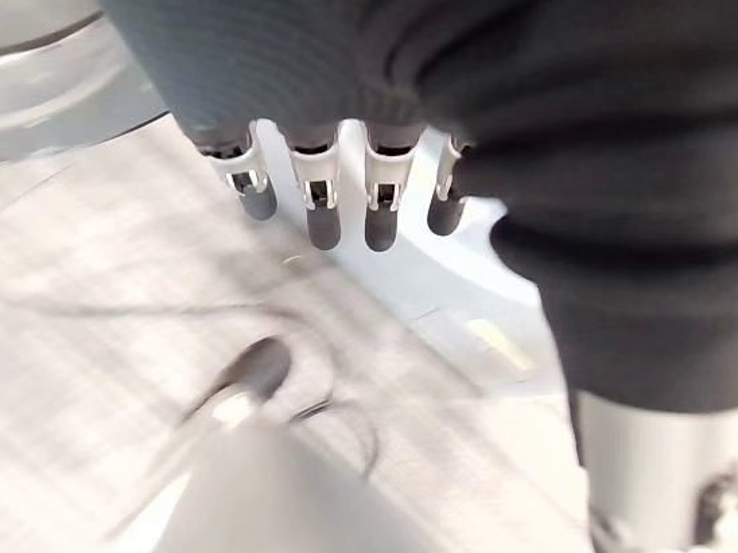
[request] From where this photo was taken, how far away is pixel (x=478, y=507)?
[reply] Its depth is about 573 mm.
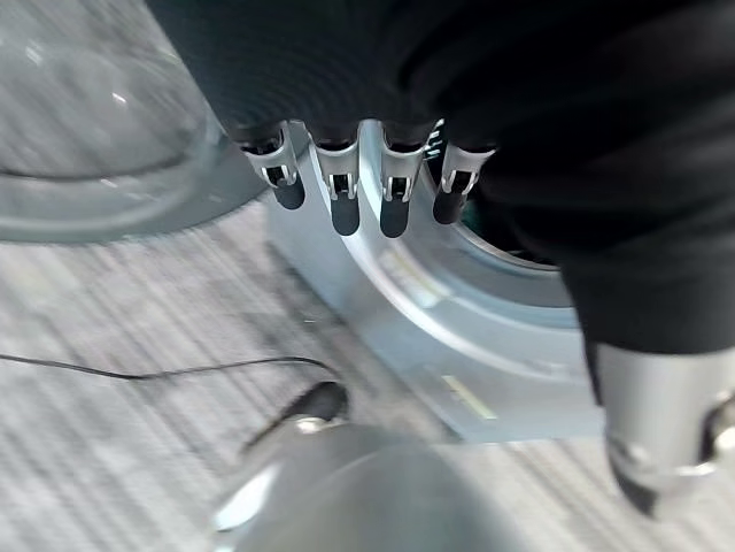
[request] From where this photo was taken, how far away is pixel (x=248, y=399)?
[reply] Its depth is about 572 mm.
